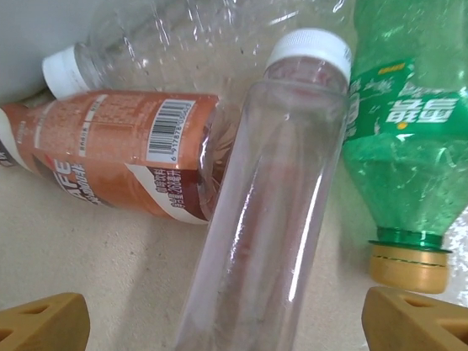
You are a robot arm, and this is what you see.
Operator: Viewed from the camera, which direction does the green bottle seen at (x=418, y=147) move if it trades places with the plastic bottle seen at (x=235, y=341): left or right?
Robot: Left.
Operator: Which piece, left or right, would the green bottle seen at (x=418, y=147) land in if the picture were sliced top to bottom at a point between the green bottle seen at (x=418, y=147) and the plastic bottle seen at (x=235, y=341)?
Robot: Right.
